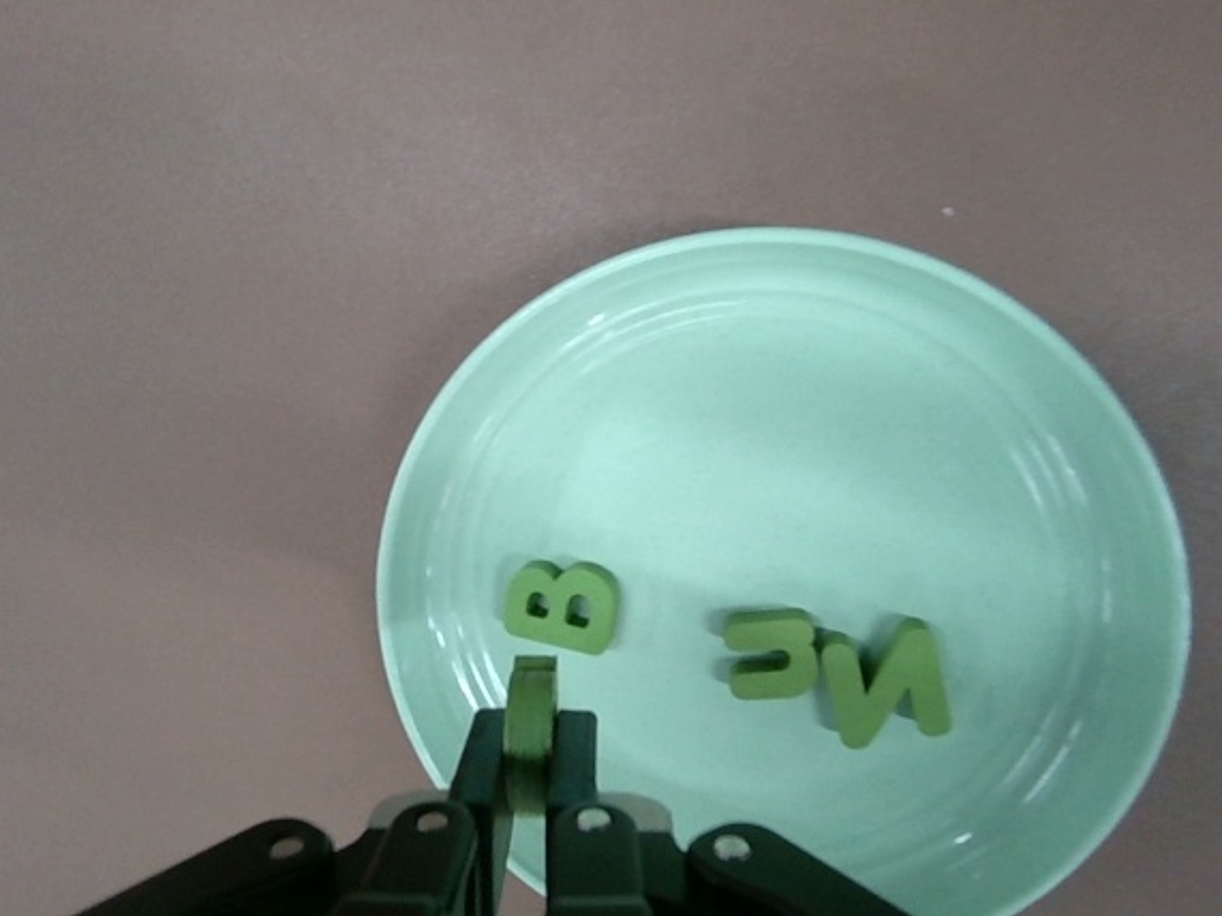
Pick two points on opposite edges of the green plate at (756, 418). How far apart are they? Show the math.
Real size ≈ 19.1 cm
Edge pixels: (416, 437), (1182, 669)
Size in pixels = sqrt((1182 - 416)^2 + (669 - 437)^2) = 800 px
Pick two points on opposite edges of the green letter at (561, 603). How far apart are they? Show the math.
Real size ≈ 3.2 cm
Edge pixels: (507, 594), (617, 613)
Size in pixels = sqrt((617 - 507)^2 + (613 - 594)^2) = 112 px
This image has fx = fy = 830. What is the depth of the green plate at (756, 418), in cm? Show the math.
Distance from the camera = focal length * real size / size in pixels = 830 * 19.1 / 800 = 19.8 cm
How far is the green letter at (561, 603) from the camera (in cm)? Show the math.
Distance from the camera = focal length * real size / size in pixels = 830 * 3.2 / 112 = 23.7 cm
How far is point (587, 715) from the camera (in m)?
0.159
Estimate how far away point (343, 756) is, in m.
0.270
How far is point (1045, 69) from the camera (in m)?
0.194
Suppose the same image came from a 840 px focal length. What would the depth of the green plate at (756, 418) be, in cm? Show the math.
Distance from the camera = focal length * real size / size in pixels = 840 * 19.1 / 800 = 20.1 cm
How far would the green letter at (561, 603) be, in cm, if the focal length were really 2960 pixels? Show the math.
Distance from the camera = focal length * real size / size in pixels = 2960 * 3.2 / 112 = 84.6 cm
